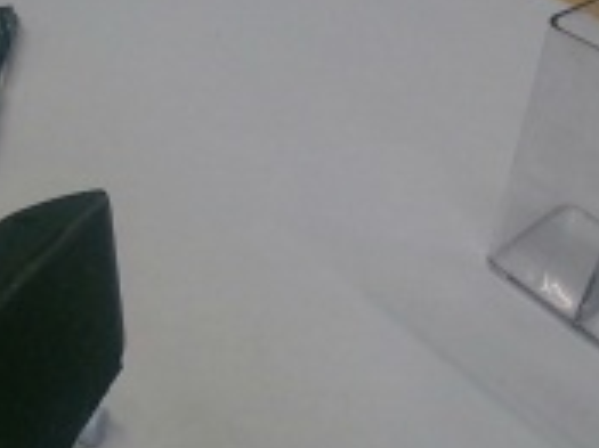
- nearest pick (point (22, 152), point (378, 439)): point (378, 439)
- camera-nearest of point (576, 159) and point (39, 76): point (576, 159)
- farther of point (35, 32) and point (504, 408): point (35, 32)
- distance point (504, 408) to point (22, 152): 213 millimetres
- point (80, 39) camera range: 383 millimetres
